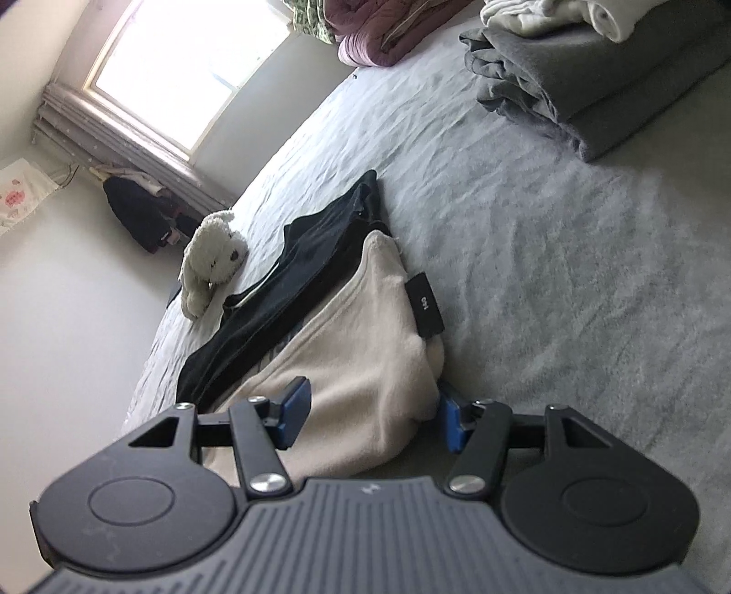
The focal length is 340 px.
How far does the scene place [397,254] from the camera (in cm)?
20.8

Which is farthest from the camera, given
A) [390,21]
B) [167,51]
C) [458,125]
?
[167,51]

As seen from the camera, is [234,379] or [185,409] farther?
[234,379]

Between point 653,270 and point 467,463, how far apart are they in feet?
0.337

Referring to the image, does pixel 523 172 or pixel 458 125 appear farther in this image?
pixel 458 125

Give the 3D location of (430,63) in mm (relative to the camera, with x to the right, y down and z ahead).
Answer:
(99, -383, 439)

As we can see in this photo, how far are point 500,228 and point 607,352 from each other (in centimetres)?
9.2

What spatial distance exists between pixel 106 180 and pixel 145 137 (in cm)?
47.2

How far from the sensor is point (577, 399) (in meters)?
0.098

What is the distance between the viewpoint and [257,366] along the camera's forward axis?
30.9 cm

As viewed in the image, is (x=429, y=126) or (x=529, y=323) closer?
(x=529, y=323)

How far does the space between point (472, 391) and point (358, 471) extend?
59 millimetres

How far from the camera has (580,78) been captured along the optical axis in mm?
108

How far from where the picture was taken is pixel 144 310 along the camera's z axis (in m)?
2.041

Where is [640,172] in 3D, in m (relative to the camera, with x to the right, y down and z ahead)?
(0.127, -0.061, 0.112)

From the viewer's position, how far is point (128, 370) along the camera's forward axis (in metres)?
1.725

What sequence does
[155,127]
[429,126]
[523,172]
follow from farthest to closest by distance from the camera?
[155,127], [429,126], [523,172]

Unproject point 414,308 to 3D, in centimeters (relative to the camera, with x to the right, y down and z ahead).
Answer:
(2.0, 0.2, 15.1)

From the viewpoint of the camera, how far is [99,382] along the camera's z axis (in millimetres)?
1516

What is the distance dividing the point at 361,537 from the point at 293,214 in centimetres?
52.4

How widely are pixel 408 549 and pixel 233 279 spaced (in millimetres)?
641

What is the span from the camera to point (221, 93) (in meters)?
2.100

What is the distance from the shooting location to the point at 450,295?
17.2cm
